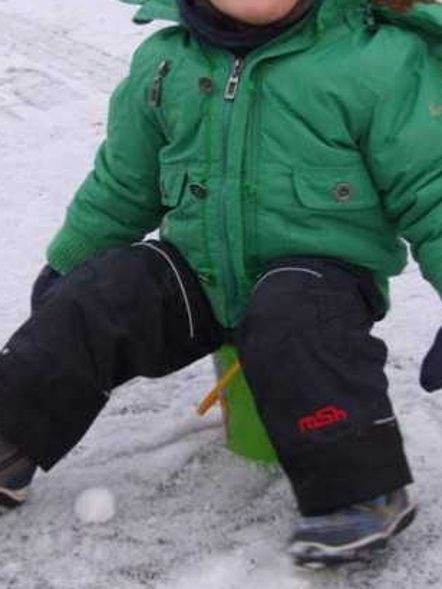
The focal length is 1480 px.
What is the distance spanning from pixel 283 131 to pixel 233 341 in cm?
35

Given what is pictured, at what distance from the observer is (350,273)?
2108 millimetres

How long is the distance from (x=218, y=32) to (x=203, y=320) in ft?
1.39

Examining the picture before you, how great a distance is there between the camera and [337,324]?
79.0 inches

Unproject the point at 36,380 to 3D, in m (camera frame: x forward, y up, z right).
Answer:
(2.09, -0.12, -0.26)

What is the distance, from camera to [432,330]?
2.61 m

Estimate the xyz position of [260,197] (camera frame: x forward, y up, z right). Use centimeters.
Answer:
(208, 14, 6)

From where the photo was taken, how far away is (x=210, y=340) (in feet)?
7.28

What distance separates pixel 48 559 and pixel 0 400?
23 centimetres

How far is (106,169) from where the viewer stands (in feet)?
7.60

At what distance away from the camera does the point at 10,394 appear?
6.89 ft

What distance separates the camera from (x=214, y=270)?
216 centimetres

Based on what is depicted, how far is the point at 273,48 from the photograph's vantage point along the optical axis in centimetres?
209

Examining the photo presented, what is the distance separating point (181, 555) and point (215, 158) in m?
0.56

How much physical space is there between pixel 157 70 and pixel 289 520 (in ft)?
2.25

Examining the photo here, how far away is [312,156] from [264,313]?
0.23m

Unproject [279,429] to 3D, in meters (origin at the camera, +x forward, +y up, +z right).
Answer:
(1.98, -0.18, 0.08)

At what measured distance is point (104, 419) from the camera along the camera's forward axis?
7.98ft
